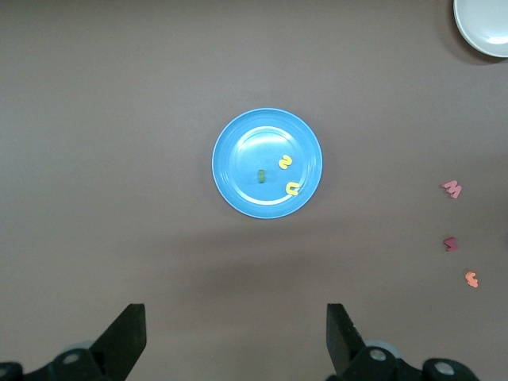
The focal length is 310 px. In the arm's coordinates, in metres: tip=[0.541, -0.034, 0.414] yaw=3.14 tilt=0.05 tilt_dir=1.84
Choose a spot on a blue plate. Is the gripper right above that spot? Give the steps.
Blue plate: at (267, 159)
Spot straight below the gripper: (248, 197)
Error right in the picture ≈ 0.037 m
Error up in the picture ≈ 0.069 m
Picture right, in the arm's axes = (cos(yaw), sin(yaw)) = (cos(3.14), sin(3.14)) = (-1.000, 0.002)
Picture up, in the arm's axes = (-sin(yaw), cos(yaw)) = (-0.002, -1.000)
Move = error right · picture right + error up · picture up = 0.037 · (-1.000, 0.002) + 0.069 · (-0.002, -1.000) = (-0.037, -0.069) m
New position = tip + move = (0.541, -0.034) + (-0.037, -0.069) = (0.504, -0.103) m
Distance to move = √((-0.037)² + (-0.069)²) = 0.078 m
Lined up (within 0.02 m)? 0.078 ≥ 0.02, so no
